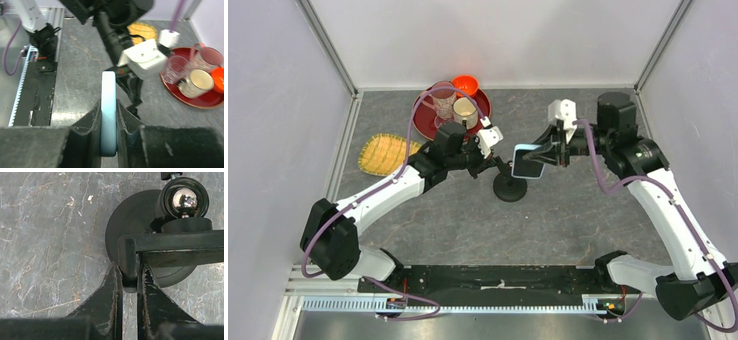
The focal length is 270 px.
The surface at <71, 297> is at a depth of 324 millimeters.
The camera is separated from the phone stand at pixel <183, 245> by 125 millimeters.
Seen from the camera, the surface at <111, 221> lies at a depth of 301 millimeters.
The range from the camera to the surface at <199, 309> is 303 millimeters.
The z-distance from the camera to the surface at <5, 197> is 352 millimeters.
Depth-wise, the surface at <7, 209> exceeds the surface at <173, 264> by 202 millimeters.
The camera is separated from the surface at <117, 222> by 297 millimeters.
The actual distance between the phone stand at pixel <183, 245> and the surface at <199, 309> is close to 200 millimeters.
